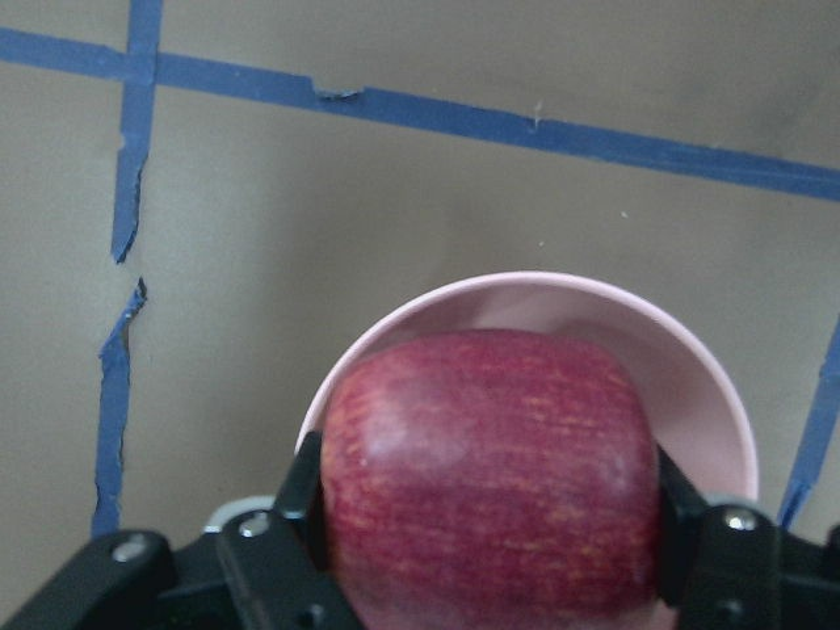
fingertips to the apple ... Right: 0.1 centimeters, up: 1.9 centimeters and back: 3.7 centimeters.
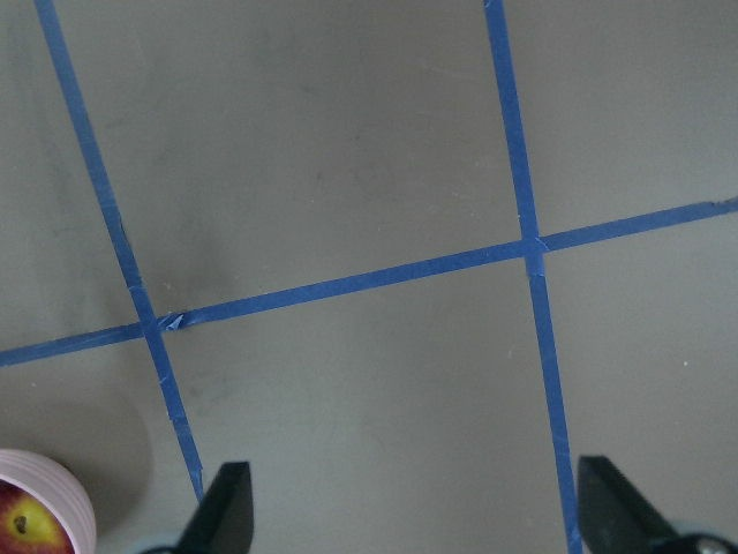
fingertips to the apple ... Left: 21.0 centimeters, down: 10.3 centimeters and forward: 13.5 centimeters.
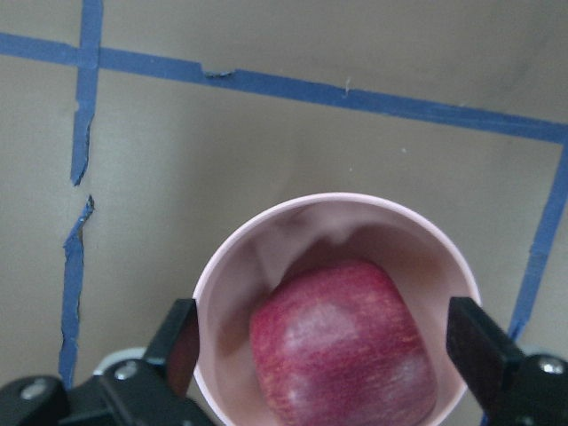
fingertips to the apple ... Right: 0.7 centimeters, down: 1.4 centimeters and back: 0.7 centimeters.
